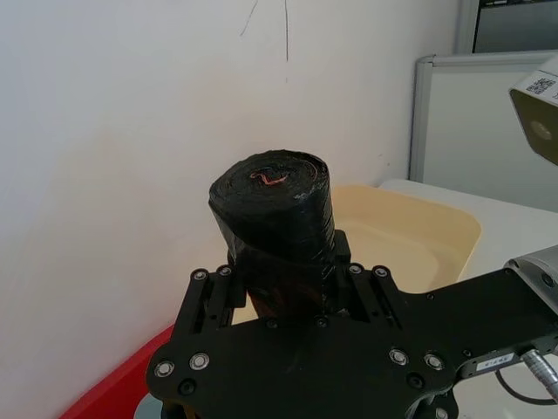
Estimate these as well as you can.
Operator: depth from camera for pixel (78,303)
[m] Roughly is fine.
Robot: 0.33 m
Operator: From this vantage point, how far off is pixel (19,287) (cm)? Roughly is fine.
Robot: 29 cm
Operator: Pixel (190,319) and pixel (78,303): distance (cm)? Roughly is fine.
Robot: 26 cm
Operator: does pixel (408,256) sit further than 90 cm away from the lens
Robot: No
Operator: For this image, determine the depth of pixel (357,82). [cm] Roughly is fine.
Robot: 59 cm
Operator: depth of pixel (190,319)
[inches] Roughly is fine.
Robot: 5 in
